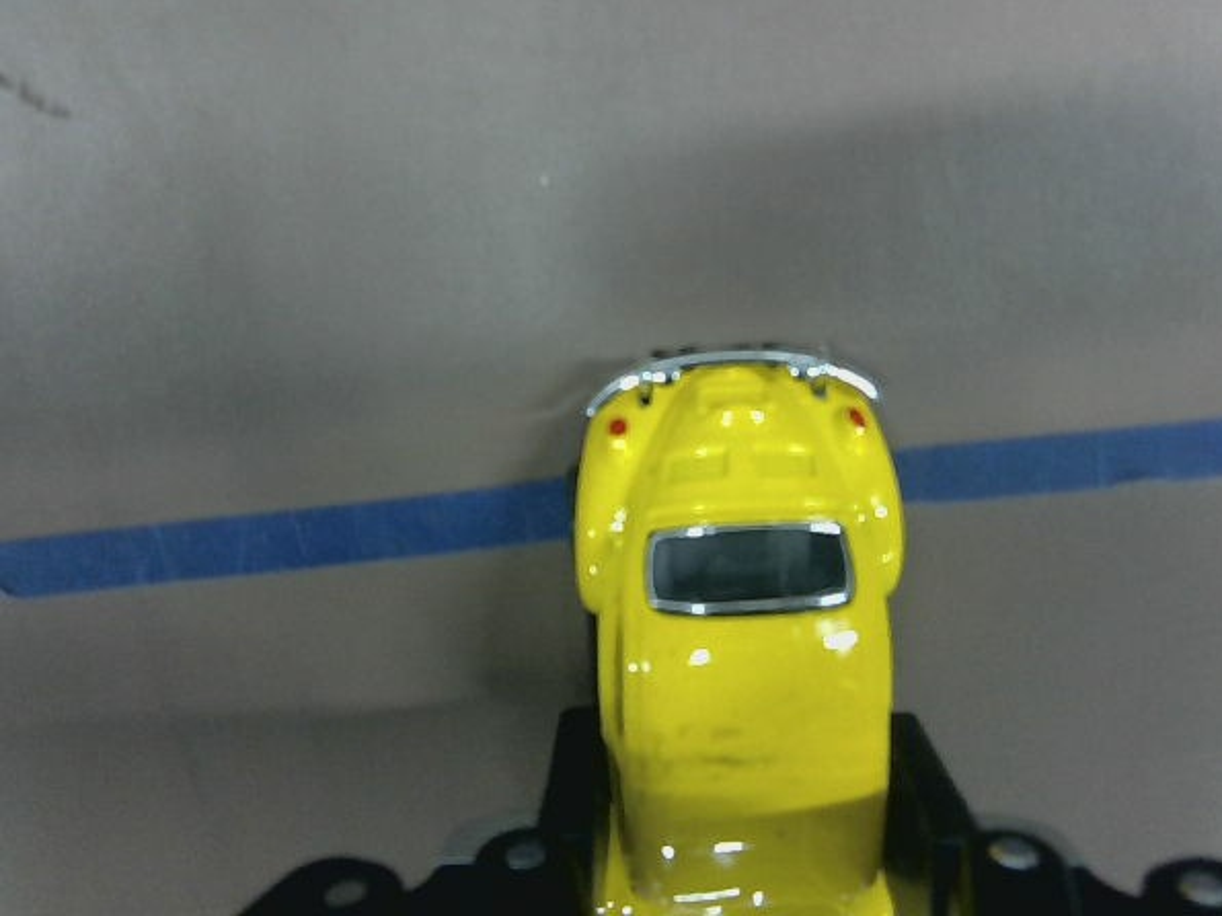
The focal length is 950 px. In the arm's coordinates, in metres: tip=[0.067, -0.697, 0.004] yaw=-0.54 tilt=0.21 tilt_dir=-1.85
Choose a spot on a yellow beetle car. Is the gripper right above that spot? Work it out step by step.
Yellow beetle car: at (742, 510)
Where the gripper would land: (736, 767)
Error right in the image: about -0.001 m
Error up in the image: about 0.053 m
Image right, in the arm's axes = (cos(yaw), sin(yaw)) = (cos(-0.54), sin(-0.54)) = (0.858, -0.514)
Image up, in the arm's axes = (-sin(yaw), cos(yaw)) = (0.514, 0.858)
Move = error right * image right + error up * image up = -0.001 * (0.858, -0.514) + 0.053 * (0.514, 0.858) = (0.026, 0.046) m
New position = tip + move = (0.067, -0.697) + (0.026, 0.046) = (0.093, -0.651) m
Distance to move = sqrt(0.026^2 + 0.046^2) = 0.053 m
Lined up (within 0.02 m)? 0.053 >= 0.02, so no
